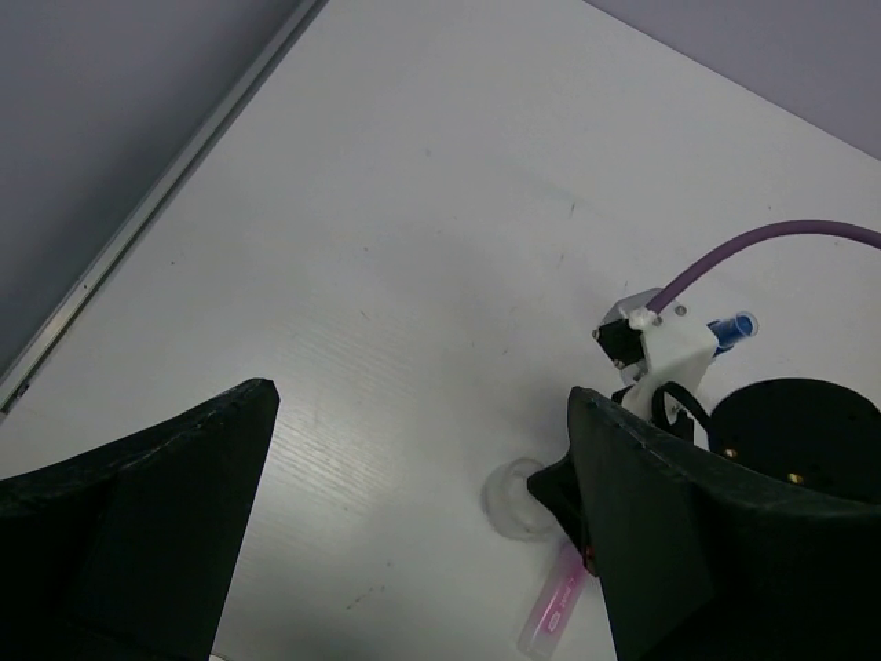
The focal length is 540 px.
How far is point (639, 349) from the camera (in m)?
0.270
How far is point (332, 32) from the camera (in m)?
0.505
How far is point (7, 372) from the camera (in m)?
0.365
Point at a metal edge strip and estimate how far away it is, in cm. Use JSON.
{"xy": [19, 375], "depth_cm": 36.4}
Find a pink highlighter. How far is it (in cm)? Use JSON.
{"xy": [567, 579], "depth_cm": 38.7}
